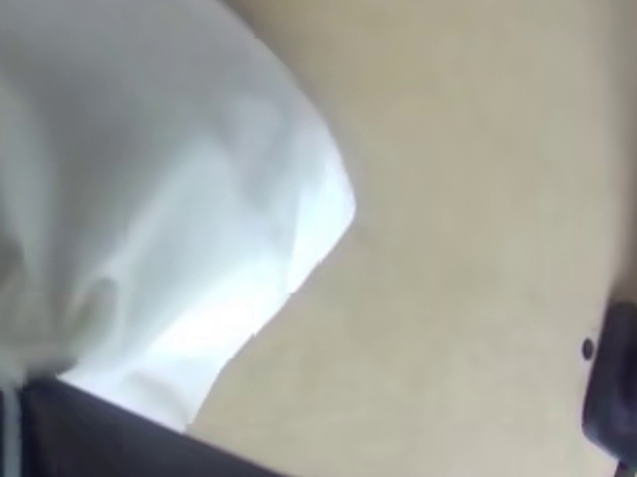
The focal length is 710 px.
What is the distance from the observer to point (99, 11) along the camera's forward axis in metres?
0.120

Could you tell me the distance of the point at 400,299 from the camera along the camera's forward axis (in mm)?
170

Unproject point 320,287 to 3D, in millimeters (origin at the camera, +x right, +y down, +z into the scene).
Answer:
(1, 11, 156)

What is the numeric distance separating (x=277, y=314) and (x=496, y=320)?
7.3 cm

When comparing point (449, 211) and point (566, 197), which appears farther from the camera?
point (566, 197)

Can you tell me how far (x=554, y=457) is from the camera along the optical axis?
20.8 cm

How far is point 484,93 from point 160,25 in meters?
0.103

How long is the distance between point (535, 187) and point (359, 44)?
0.240 ft

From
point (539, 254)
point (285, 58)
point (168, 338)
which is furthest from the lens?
point (539, 254)

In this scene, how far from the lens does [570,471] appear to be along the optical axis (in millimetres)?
214

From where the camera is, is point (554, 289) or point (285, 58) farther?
point (554, 289)

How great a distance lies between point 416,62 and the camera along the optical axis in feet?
0.591

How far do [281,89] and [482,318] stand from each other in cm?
8.6

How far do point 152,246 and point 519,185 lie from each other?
121 mm

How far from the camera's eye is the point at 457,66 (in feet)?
0.622

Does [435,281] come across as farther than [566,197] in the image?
No

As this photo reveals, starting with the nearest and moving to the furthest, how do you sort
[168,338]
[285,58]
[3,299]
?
[3,299], [168,338], [285,58]

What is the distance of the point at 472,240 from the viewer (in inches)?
7.33

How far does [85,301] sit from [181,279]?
19 millimetres

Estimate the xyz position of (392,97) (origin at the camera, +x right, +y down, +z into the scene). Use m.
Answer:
(0.020, -0.034, 0.173)

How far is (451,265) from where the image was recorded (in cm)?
18.1

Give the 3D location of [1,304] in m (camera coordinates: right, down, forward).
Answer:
(-0.050, 0.011, 0.104)

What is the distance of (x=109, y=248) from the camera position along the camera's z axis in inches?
4.52
